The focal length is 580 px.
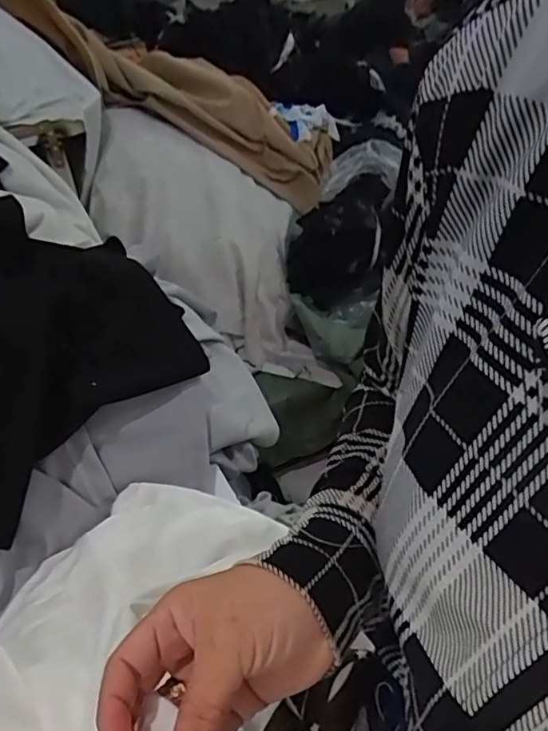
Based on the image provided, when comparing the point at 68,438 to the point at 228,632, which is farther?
the point at 68,438

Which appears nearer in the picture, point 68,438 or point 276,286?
point 68,438

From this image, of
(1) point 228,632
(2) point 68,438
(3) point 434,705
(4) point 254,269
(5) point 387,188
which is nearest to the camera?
(3) point 434,705

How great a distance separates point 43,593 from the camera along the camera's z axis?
0.44 m

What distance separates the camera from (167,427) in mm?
576

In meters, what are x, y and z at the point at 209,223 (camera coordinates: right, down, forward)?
(-0.155, -0.334, 1.405)

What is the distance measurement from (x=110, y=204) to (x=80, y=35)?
425mm

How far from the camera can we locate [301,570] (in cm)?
26.7

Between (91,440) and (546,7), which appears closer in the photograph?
(546,7)

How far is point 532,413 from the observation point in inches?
8.50

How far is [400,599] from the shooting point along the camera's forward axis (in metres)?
0.25

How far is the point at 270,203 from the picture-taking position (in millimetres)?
1540

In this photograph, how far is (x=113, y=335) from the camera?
0.57 m

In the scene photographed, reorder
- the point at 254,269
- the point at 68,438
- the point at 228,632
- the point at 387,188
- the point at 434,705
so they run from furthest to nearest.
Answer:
the point at 387,188, the point at 254,269, the point at 68,438, the point at 228,632, the point at 434,705

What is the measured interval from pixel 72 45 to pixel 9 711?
4.758ft

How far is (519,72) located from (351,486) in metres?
0.20

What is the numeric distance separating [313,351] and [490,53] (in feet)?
3.86

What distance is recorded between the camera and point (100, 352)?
1.818 ft

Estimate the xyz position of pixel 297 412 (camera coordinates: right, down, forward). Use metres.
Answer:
(0.054, 0.111, 1.346)

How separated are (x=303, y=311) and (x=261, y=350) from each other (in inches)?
5.40

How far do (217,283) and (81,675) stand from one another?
1.06 metres

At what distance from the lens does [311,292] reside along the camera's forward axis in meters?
1.44

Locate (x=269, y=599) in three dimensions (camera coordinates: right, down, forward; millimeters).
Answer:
(-2, 105, 252)
